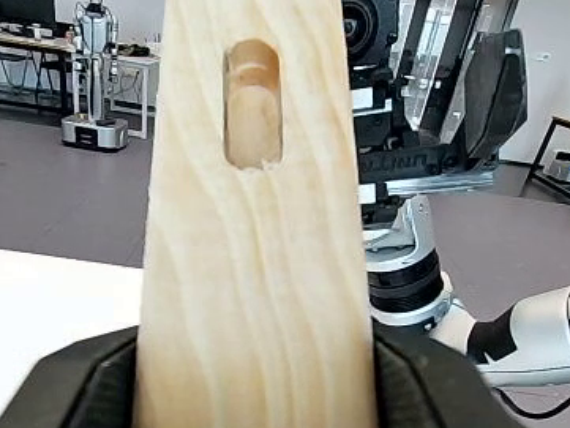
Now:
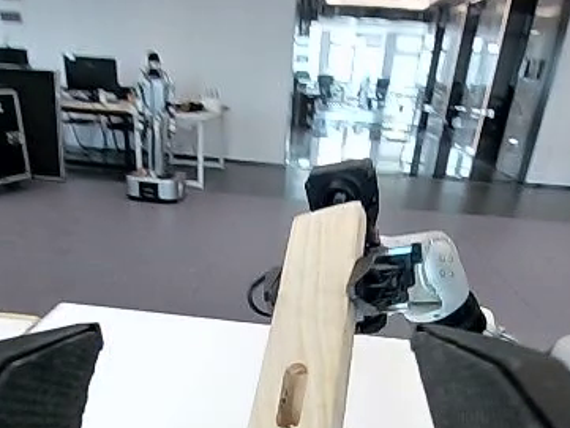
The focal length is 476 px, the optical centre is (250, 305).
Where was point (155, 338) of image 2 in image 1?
[88, 289]
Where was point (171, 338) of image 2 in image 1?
[106, 290]
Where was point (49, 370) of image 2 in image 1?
on the gripper
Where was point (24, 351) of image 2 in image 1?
on the gripper
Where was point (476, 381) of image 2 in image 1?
on the gripper
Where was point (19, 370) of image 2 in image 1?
on the gripper
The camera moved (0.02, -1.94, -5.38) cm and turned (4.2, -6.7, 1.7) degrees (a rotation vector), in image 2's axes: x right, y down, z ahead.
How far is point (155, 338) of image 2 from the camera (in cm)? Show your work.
In image 1: (88, 289)
Lens distortion: small
Without the rotation = (88, 289) rotated by (-4.2, 6.7, -1.7) degrees = (148, 328)
Parallax in y = 328 - 338 = -10 px
Pixels from centre = 328 - 305 = 23 px
Depth = (focal length * move down - pixels from centre * move ahead) / parallax = (476 * (-1.94) - 23 * (-5.38)) / (-10) = (-923.44 - (-123.74)) / (-10) = -799.7 / (-10) = 80.0 cm
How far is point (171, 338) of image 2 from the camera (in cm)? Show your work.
In image 1: (106, 290)
Lens distortion: small
Without the rotation = (106, 290) rotated by (-4.2, 6.7, -1.7) degrees = (165, 328)
Parallax in y = 328 - 338 = -10 px
Pixels from centre = 328 - 305 = 23 px
Depth = (focal length * move down - pixels from centre * move ahead) / parallax = (476 * (-1.94) - 23 * (-5.38)) / (-10) = (-923.44 - (-123.74)) / (-10) = -799.7 / (-10) = 80.0 cm
